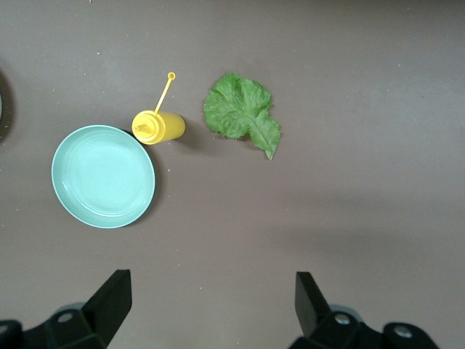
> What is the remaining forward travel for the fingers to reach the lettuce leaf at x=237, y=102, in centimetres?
Roughly 36.6 cm.
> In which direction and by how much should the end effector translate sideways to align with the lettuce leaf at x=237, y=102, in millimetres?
Right 21 mm.
